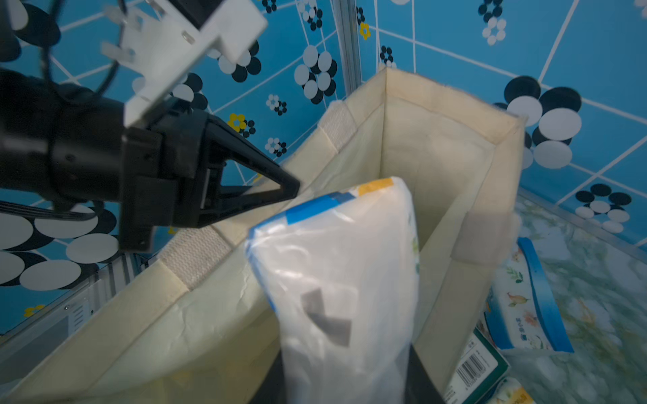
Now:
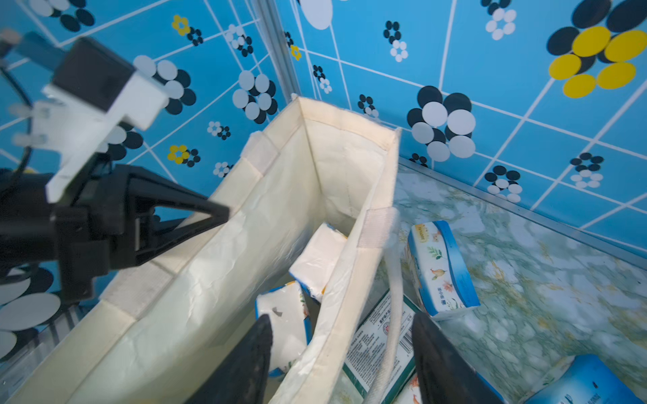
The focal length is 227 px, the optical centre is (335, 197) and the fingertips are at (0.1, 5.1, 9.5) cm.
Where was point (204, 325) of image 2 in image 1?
[253, 308]
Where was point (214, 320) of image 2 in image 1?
[263, 303]
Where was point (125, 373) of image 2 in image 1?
[171, 346]
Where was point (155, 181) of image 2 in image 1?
[231, 133]
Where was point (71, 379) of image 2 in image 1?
[120, 340]
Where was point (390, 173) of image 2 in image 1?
[506, 171]
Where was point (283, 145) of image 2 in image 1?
[363, 121]
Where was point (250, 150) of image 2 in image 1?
[329, 120]
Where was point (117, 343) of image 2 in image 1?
[167, 310]
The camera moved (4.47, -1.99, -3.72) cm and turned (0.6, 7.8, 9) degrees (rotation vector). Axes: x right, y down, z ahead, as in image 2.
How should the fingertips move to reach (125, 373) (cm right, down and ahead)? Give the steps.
Same point in image 1: (171, 346)
Lens distortion: small, but non-square pixels can throw off triangulation
Estimated depth ~ 19.6 cm
Right of the camera ~ -18.3 cm
Down from the camera ~ 14.3 cm
Offset = (right, down, depth) - fingertips = (-18.3, 14.3, 19.6) - (0.1, 5.1, 9.5) = (-18.4, 9.2, 10.1) cm
Between the fingers? no
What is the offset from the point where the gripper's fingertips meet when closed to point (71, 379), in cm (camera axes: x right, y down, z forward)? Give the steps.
Same point in image 1: (120, 340)
Lens distortion: small, but non-square pixels can throw off triangulation
Estimated depth ~ 17.8 cm
Right of the camera ~ -20.8 cm
Down from the camera ~ 13.3 cm
Offset = (right, down, depth) - fingertips = (-20.8, 13.3, 17.8) - (0.1, 5.1, 9.5) = (-20.9, 8.2, 8.3) cm
Between the fingers? no
